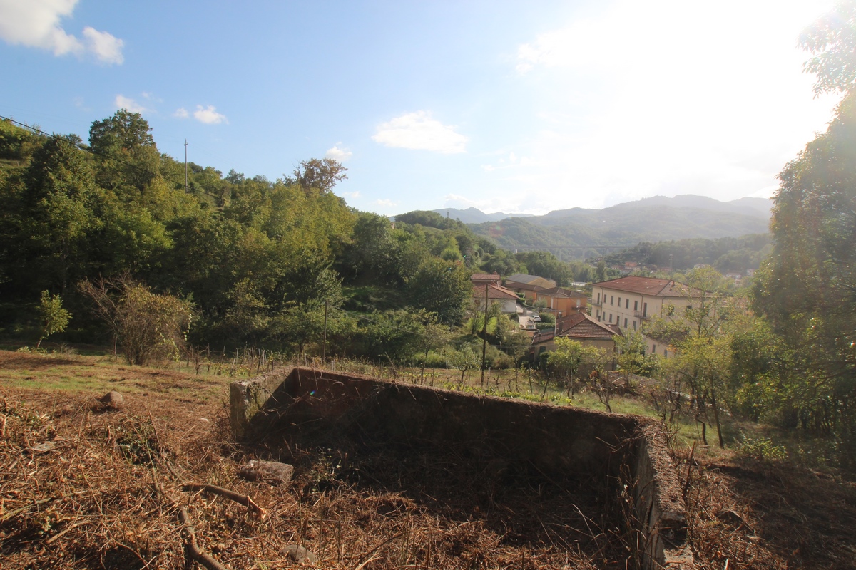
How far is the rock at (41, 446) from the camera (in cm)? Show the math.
Edges: (31, 449), (54, 443)
True size ≈ 19.4 cm
Size in pixels = sqrt((54 - 31)^2 + (449 - 443)^2) = 24 px
Focal length ≈ 410 px
Distance = focal length * true size / size in pixels = 410 * 19.4 / 24 = 331.4 cm
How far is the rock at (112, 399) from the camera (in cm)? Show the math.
Edges: (98, 399), (123, 399)
True size ≈ 32.1 cm
Size in pixels = 123 - 98 = 25 px
Distance = focal length * true size / size in pixels = 410 * 32.1 / 25 = 526.4 cm
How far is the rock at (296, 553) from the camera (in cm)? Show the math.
Edges: (285, 546), (313, 563)
True size ≈ 20.4 cm
Size in pixels = sqrt((313 - 285)^2 + (563 - 546)^2) = 33 px
Distance = focal length * true size / size in pixels = 410 * 20.4 / 33 = 253.5 cm
